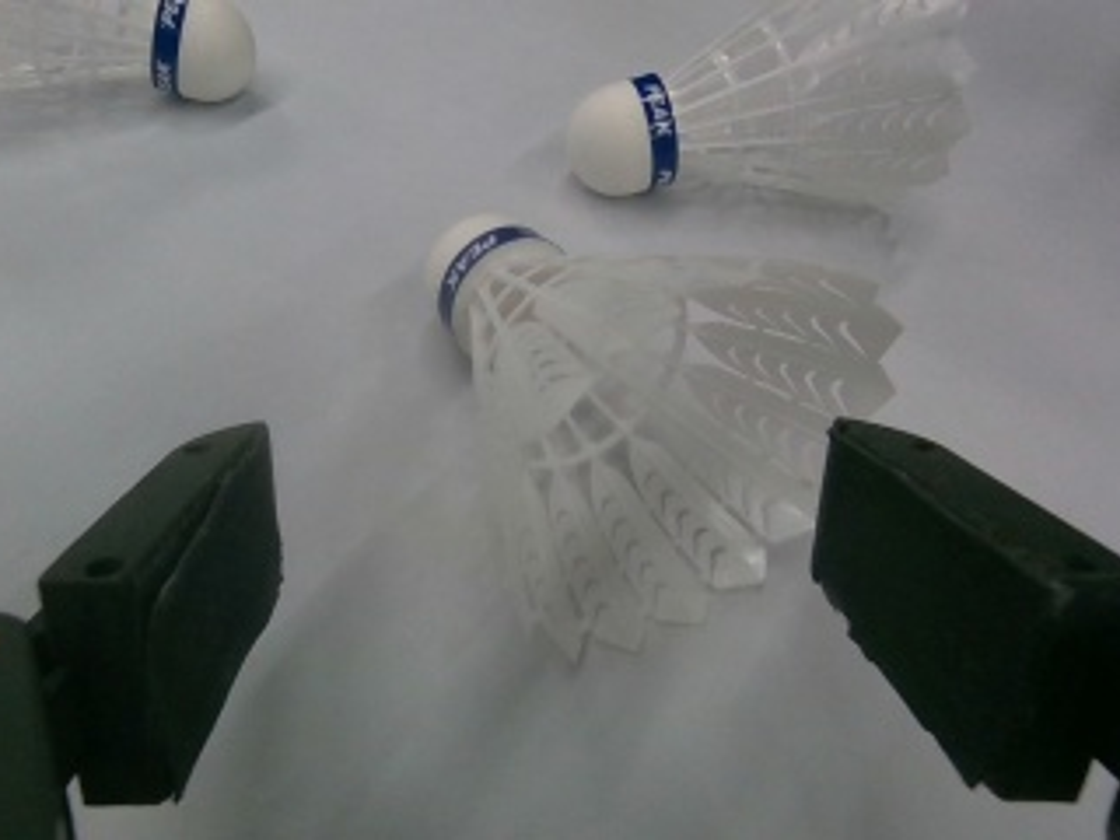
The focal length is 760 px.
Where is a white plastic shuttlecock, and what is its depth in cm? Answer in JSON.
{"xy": [645, 449], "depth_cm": 14.1}
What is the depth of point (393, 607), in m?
0.121
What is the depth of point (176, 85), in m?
0.188
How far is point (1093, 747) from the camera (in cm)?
6.4
